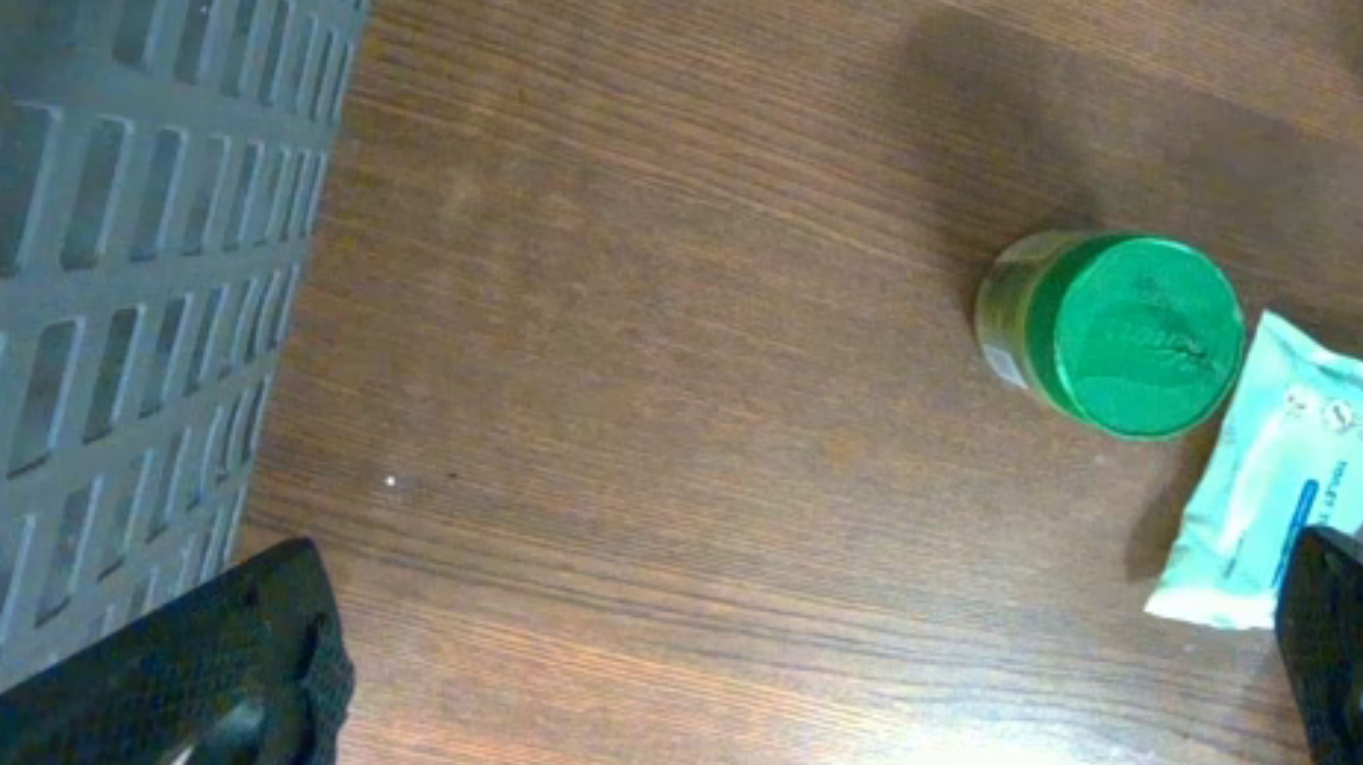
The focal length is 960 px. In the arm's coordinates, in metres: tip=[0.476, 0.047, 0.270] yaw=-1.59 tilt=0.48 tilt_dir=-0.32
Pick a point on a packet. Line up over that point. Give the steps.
Packet: pixel (1326, 433)
Where the gripper would land: (703, 336)
Error right in the picture ≈ 0.247 m
Error up in the picture ≈ -0.039 m
Picture right, in the arm's axes = (cos(yaw), sin(yaw)) = (cos(-1.59), sin(-1.59)) = (-0.019, -1.000)
Picture up, in the arm's axes = (-sin(yaw), cos(yaw)) = (1.000, -0.019)
Move = error right × picture right + error up × picture up = 0.247 × (-0.019, -1.000) + (-0.039) × (1.000, -0.019) = (-0.044, -0.246) m
New position = tip + move = (0.476, 0.047) + (-0.044, -0.246) = (0.432, -0.199) m
Length of the move = √((-0.044)² + (-0.246)²) = 0.250 m
Lined up already (within 0.02 m)? 0.250 ≥ 0.02, so no
